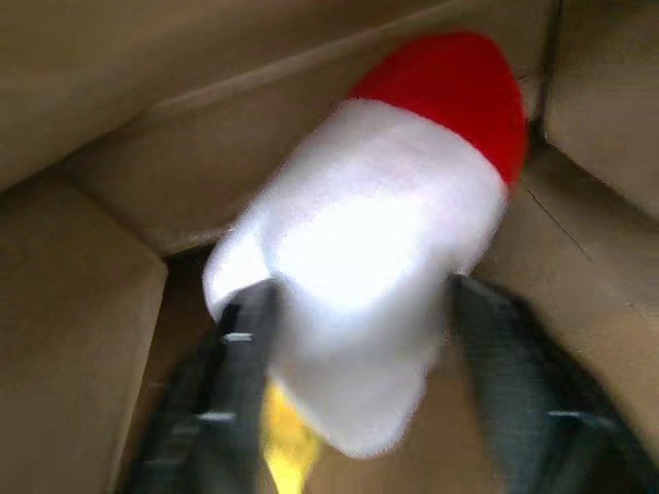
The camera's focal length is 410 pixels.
pixel of the white plush = (360, 248)
nearer the camera, the spot at pixel (333, 318) or the spot at pixel (184, 383) = the spot at pixel (184, 383)
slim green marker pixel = not in the image
